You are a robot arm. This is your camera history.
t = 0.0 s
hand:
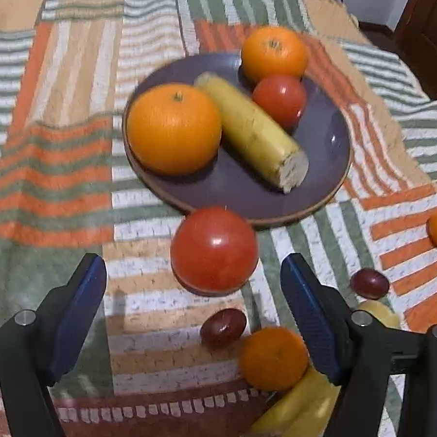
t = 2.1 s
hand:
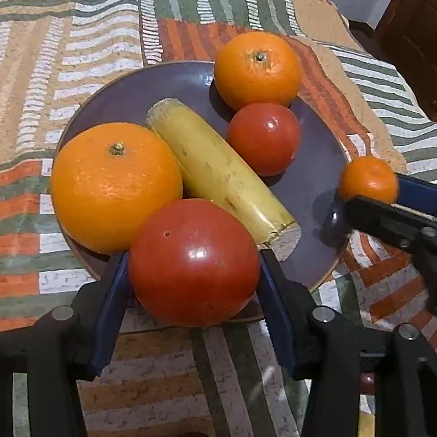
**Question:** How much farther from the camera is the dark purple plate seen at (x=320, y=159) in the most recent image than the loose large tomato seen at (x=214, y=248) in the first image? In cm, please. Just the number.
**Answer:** 5.0

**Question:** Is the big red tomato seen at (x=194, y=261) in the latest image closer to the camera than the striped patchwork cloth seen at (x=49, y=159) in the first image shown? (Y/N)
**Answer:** Y.

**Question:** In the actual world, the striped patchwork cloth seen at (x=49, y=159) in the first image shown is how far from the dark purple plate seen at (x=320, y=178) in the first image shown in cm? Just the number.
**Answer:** 21.7

